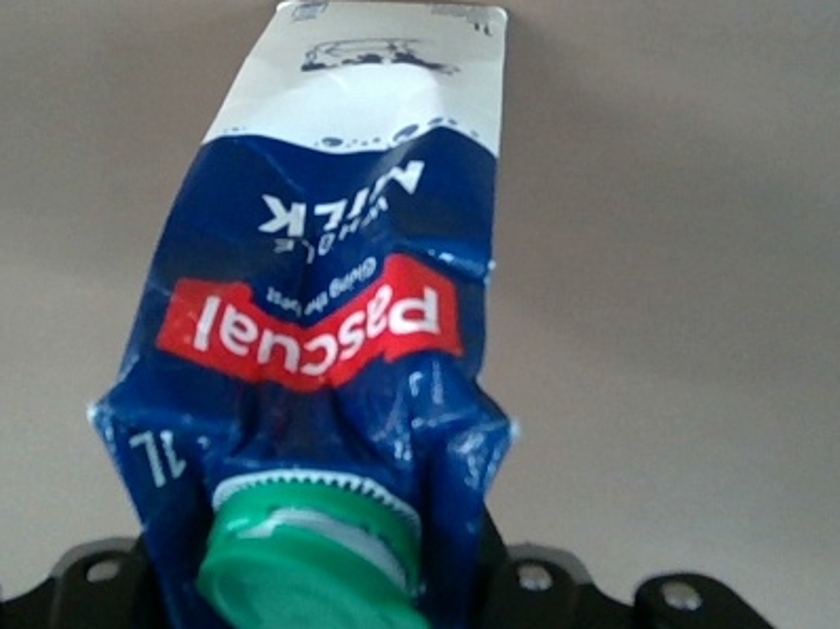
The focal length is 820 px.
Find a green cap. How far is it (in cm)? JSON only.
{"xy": [311, 566], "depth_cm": 10.4}
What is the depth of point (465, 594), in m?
0.110
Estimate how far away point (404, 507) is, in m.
0.112
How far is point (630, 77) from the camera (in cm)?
26.5
